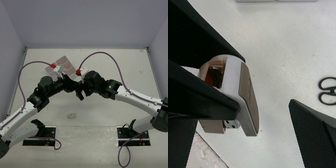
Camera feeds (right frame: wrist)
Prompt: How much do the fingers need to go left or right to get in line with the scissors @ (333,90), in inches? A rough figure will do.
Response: right: 7

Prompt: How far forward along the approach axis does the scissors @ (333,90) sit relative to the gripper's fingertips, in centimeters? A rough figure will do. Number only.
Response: 10

